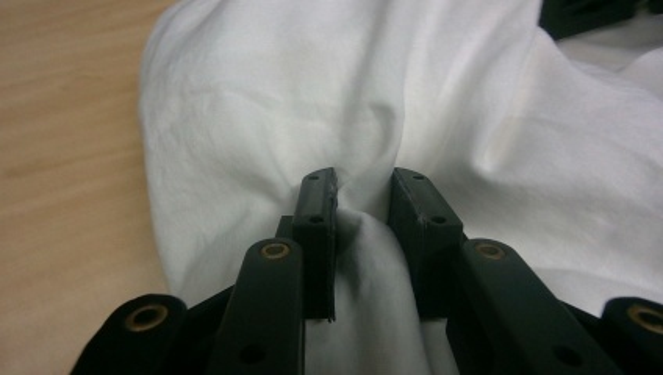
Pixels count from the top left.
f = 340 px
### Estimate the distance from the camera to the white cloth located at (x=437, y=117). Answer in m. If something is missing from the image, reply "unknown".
The camera's distance to the white cloth located at (x=437, y=117) comes out to 0.139 m.

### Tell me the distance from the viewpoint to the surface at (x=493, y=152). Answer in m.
The camera is separated from the surface at (x=493, y=152) by 0.132 m.

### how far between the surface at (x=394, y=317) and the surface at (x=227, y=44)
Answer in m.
Between the surface at (x=394, y=317) and the surface at (x=227, y=44), the distance is 0.123 m.

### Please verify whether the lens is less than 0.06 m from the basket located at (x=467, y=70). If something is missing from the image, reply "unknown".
unknown

